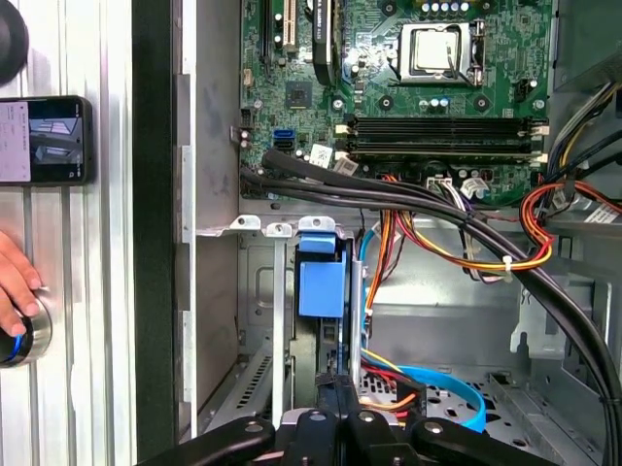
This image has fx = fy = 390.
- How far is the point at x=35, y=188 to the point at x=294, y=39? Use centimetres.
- Around 27.9 centimetres, point to point.
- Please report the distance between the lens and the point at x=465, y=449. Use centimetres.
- Maybe 9.6 centimetres.
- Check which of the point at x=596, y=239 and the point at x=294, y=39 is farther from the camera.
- I think the point at x=294, y=39.
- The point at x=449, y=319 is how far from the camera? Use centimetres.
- 33.2 centimetres from the camera.
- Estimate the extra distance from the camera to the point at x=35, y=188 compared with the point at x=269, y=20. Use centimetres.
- Around 5.1 centimetres deeper.
